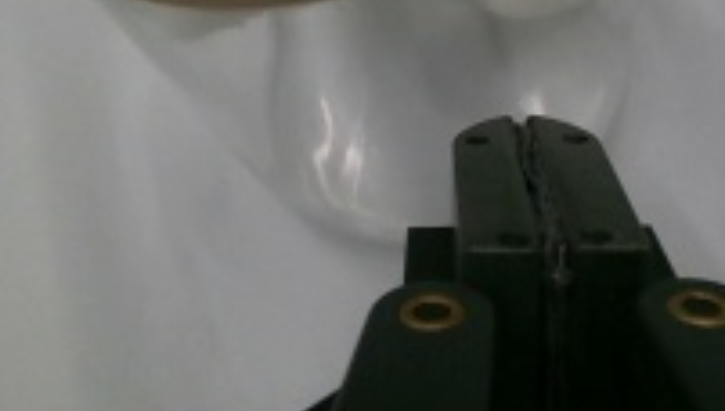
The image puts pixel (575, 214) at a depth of 0.081 m.
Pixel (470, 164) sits 0.095 m from the camera.
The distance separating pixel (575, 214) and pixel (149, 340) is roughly 0.097 m.
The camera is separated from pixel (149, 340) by 0.153 m.
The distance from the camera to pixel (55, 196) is 0.172 m.
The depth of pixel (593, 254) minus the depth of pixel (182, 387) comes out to -0.073 m.
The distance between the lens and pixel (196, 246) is 0.158 m.
